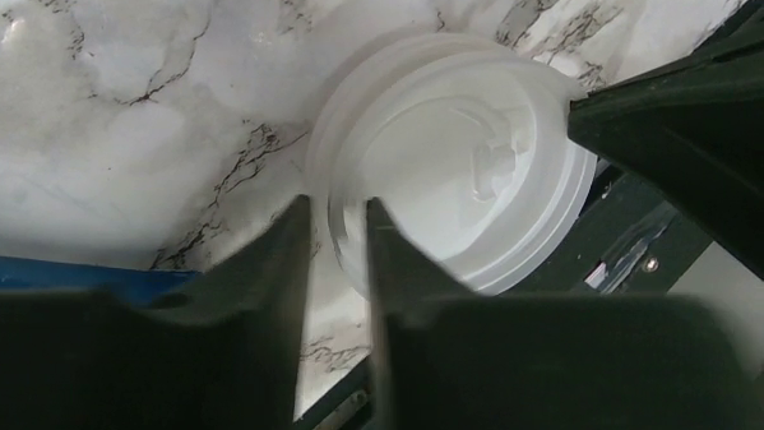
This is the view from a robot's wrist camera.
[request] In which direction and by how much should the end effector translate sideways to align with the white lid located at x=464, y=151?
[reply] 1.6 inches to the right
[request] How far forward until the jaws are level with the white lid located at x=464, y=151?
[reply] 1.0 inches
